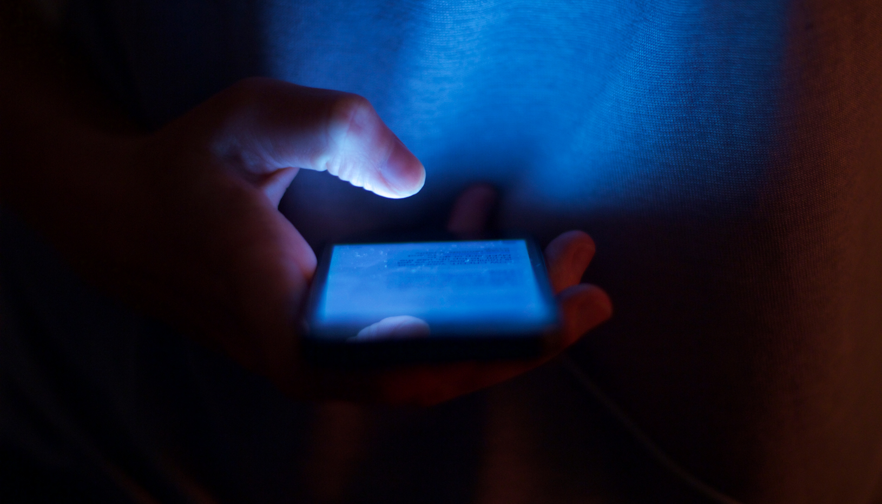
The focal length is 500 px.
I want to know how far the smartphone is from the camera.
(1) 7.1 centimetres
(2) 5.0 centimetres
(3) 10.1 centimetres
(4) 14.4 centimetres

4

